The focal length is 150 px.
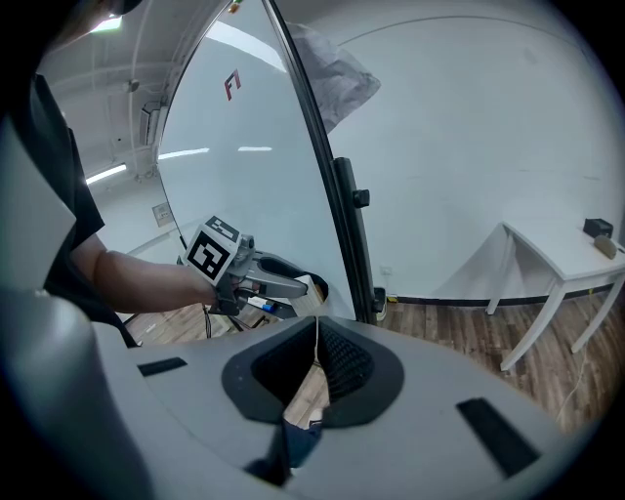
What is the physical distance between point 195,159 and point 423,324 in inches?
67.98

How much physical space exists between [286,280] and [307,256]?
78 millimetres

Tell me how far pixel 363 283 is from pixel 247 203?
0.973ft

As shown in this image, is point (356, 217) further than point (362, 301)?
No

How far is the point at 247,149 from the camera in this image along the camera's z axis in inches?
9.55

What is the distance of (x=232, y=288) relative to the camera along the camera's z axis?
20.2cm

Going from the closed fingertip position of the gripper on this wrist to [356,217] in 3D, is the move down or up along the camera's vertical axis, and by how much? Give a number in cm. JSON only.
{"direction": "up", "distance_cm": 9.2}

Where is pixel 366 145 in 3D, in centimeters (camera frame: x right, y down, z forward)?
(33.8, -68.2, 84.6)

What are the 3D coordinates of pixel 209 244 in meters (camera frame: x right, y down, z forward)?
(-0.142, -0.002, 0.170)

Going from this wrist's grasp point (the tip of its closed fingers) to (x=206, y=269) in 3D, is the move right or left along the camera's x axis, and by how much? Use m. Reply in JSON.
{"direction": "left", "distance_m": 0.146}

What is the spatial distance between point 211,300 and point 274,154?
272 millimetres

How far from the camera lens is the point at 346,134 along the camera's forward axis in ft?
2.866

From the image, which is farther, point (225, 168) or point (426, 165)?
point (426, 165)

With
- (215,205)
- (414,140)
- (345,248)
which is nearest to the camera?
(345,248)

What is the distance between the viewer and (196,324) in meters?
1.671

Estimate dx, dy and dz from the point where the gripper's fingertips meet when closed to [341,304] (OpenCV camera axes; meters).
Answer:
(0.061, 0.073, 0.199)

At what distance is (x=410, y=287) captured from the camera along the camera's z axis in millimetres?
1166

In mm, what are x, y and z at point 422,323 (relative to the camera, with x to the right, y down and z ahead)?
(904, 660, 1011)

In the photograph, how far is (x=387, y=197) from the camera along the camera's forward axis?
0.949 meters

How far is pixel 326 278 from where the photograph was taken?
0.292 m

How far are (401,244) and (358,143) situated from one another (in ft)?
2.646

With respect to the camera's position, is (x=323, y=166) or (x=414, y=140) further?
(x=414, y=140)

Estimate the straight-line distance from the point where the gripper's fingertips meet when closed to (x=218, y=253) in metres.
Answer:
0.147

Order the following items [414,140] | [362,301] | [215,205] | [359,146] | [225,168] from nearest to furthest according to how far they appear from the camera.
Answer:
[362,301], [225,168], [215,205], [414,140], [359,146]

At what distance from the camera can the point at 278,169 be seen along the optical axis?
0.758 feet

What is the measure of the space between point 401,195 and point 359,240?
0.923m

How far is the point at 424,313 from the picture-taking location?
1.074 m
